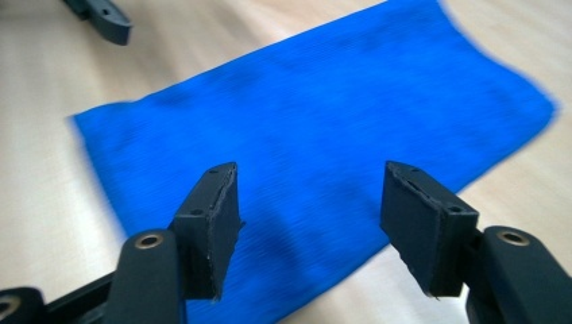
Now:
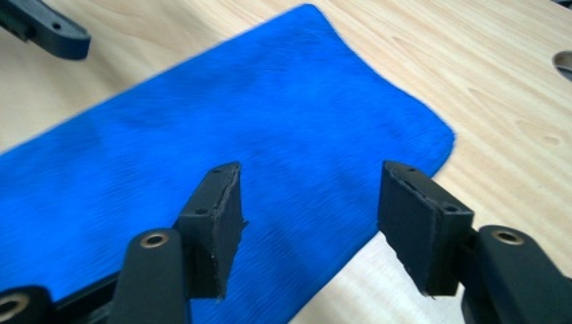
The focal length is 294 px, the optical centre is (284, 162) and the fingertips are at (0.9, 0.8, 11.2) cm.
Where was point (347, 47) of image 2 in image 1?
[452, 27]
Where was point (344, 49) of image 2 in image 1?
[449, 29]
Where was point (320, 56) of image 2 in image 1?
[414, 38]
